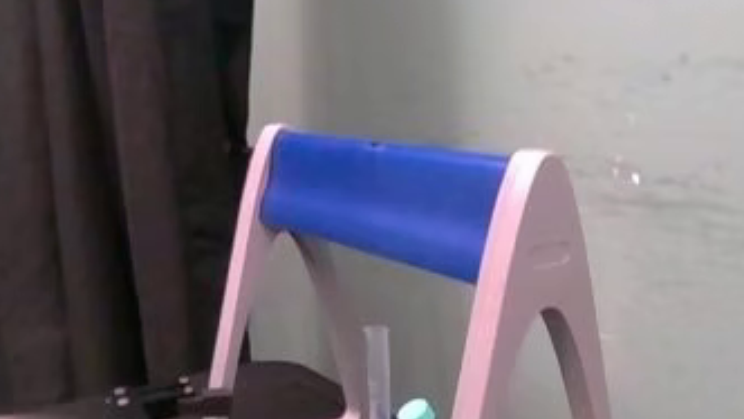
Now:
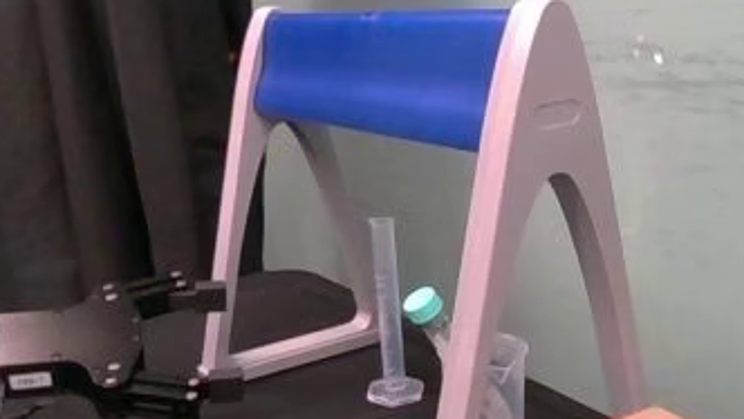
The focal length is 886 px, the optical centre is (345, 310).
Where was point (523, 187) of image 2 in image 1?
[517, 319]
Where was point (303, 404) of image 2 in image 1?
out of view
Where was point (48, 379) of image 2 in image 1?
out of view
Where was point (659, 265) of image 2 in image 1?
[634, 371]
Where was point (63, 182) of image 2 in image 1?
[58, 263]
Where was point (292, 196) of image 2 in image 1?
[278, 280]
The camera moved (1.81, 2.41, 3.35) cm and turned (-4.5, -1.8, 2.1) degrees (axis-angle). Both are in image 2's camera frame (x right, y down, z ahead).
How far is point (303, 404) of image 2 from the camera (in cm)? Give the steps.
In image 1: out of view, so can't triangulate
Estimated depth ≈ 64.3 cm
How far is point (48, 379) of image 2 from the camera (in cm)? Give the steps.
In image 1: out of view, so can't triangulate
Estimated depth ≈ 46.0 cm
